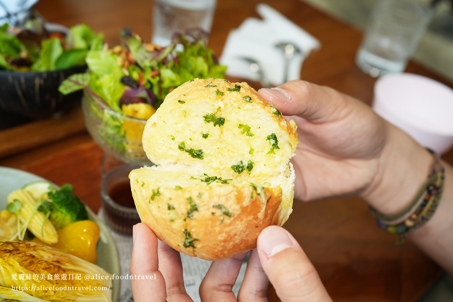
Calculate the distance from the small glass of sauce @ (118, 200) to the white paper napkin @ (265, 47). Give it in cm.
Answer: 29.6 cm
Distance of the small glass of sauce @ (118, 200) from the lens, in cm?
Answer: 33.8 cm
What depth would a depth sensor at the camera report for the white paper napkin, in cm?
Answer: 53.8 cm
